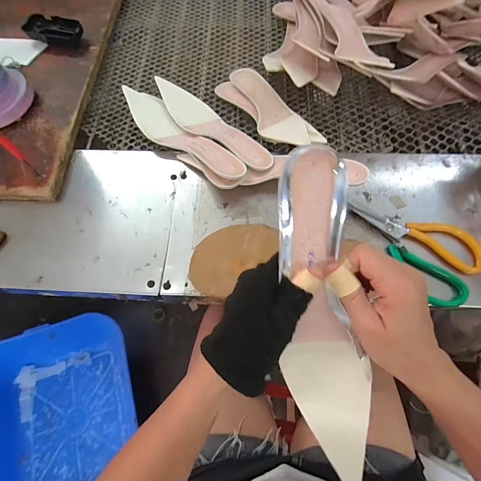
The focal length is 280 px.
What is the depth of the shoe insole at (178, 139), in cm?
45.4
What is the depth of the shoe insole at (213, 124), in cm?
47.9
